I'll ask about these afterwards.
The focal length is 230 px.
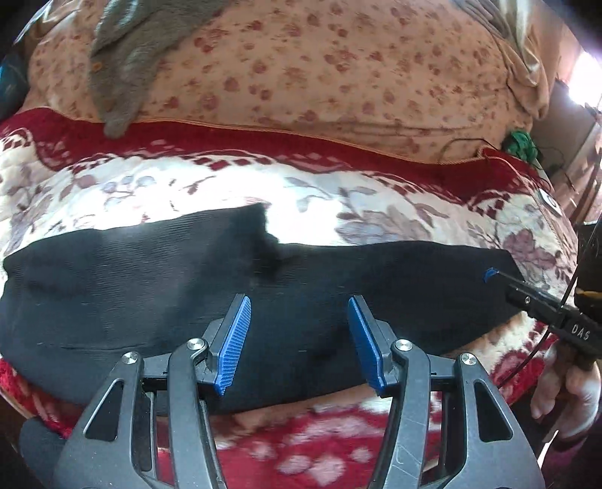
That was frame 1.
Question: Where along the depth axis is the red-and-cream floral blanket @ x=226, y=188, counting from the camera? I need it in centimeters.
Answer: 25.0

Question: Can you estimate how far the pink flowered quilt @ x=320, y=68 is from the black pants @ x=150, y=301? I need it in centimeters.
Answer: 45.0

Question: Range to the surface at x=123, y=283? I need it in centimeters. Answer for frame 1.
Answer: 13.3

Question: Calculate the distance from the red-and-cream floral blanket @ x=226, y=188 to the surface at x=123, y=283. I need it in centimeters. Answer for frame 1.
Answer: 15.7

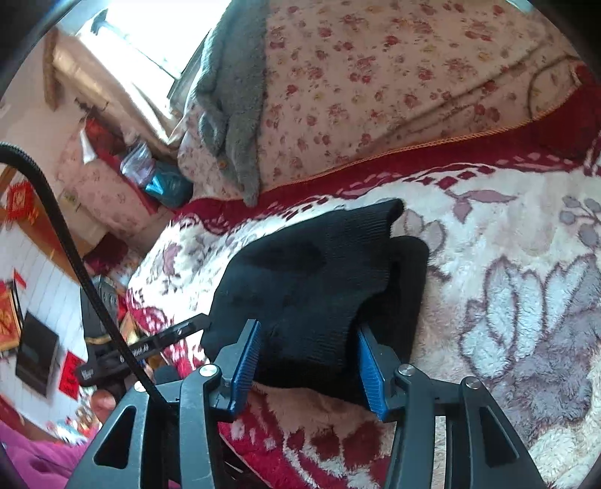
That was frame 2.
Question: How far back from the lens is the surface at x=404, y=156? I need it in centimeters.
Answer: 33.2

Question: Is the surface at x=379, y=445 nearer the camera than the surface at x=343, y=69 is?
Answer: yes

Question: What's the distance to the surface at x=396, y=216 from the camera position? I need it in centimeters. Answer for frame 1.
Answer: 27.7

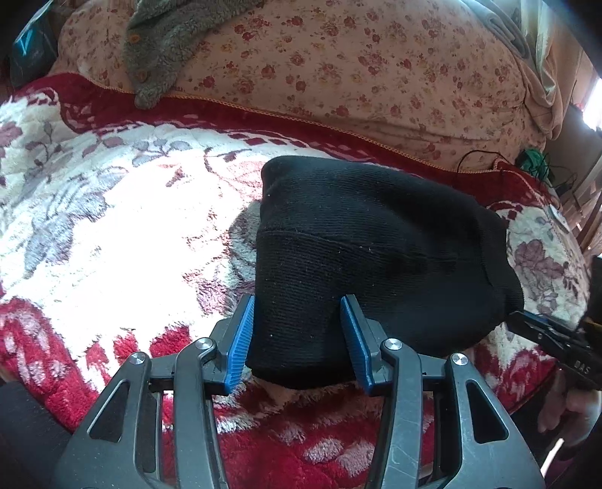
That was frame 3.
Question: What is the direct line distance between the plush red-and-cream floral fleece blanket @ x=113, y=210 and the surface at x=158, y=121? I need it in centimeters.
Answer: 23.3

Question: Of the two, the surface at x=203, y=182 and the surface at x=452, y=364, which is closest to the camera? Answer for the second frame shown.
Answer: surface at x=452, y=364

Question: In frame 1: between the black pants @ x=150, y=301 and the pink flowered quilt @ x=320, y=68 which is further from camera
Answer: pink flowered quilt

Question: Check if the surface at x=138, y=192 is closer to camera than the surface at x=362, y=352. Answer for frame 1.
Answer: no

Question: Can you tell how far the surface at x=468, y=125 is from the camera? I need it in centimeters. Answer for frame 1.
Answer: 40.6

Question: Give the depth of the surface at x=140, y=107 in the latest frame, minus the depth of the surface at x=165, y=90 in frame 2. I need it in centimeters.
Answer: -51.5

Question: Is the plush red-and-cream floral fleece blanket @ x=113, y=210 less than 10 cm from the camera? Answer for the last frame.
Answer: no

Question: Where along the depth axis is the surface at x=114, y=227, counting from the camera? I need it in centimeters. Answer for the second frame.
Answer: 128.8

